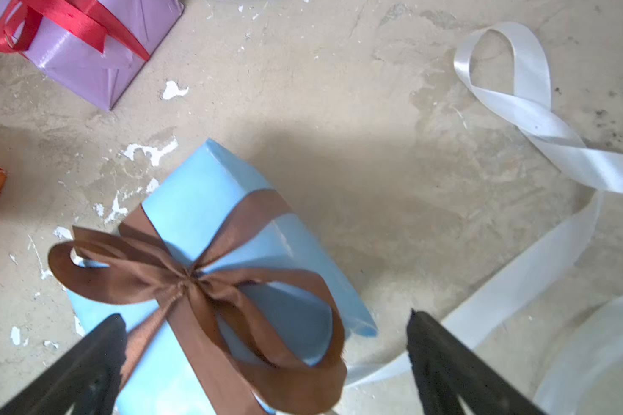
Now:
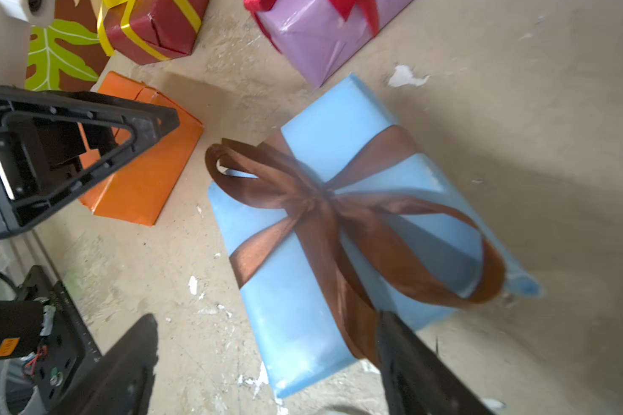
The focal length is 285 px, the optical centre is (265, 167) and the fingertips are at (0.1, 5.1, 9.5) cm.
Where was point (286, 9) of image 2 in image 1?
[42, 48]
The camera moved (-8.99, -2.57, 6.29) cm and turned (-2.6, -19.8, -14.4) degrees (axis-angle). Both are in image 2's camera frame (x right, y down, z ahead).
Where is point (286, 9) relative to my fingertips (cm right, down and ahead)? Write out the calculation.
Same point in image 1: (42, 48)
Lens distortion: small
Without the rotation = (42, 48) rotated by (2.6, 19.8, 14.4) degrees = (198, 19)
Parallax in x = 198 - 286 = -88 px
Pixels from centre = 198 - 265 = -67 px
Depth = (focal length * move right - pixels from centre * move ahead) / parallax = (285 * (-8.99) - (-67) * 6.29) / (-88) = (-2562.15 - (-421.43)) / (-88) = -2140.72 / (-88) = 24.3 cm
Right of the camera ~ 1.8 cm
Down from the camera ~ -12.5 cm
From the fingertips = (right, down, depth) - fingertips = (1.8, -12.5, 24.3) - (0.1, 5.1, 9.5) = (1.7, -17.6, 14.8) cm
Between the fingers? no
